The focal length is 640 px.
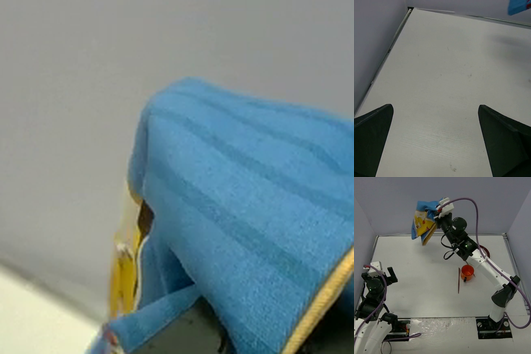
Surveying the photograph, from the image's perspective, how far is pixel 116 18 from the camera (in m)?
0.592

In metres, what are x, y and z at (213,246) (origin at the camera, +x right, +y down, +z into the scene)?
(0.006, 0.012, 0.108)

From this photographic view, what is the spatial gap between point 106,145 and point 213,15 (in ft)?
0.681

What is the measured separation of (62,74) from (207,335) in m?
0.598

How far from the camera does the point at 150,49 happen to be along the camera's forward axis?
587mm

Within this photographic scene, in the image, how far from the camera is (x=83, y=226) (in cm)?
77.0

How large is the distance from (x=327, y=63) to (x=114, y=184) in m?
0.298

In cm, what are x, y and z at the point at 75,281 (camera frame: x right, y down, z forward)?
(-12.4, 13.1, 82.7)

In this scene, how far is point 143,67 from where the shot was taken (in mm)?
600

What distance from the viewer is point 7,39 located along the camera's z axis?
2.253 feet

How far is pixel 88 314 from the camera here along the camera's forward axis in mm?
787

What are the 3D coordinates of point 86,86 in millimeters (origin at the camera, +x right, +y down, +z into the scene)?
(-87, -90, 656)

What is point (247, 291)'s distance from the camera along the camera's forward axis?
9.4 cm

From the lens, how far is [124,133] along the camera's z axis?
65.8cm

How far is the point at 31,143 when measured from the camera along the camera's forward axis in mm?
750
